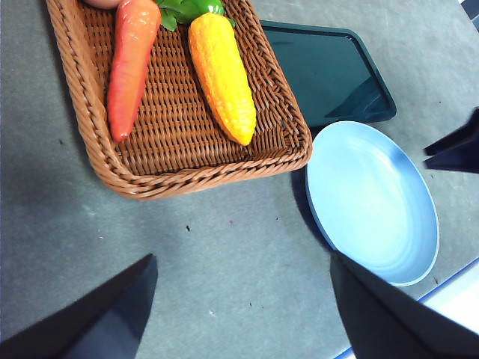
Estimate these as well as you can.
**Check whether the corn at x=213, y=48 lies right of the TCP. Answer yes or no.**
No.

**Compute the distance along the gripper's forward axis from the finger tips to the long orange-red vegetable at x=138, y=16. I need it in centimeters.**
23.0cm.

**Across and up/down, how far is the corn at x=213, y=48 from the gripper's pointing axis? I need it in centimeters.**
3.1cm left, 7.5cm up.

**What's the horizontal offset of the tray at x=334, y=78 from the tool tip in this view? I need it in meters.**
0.128m right.

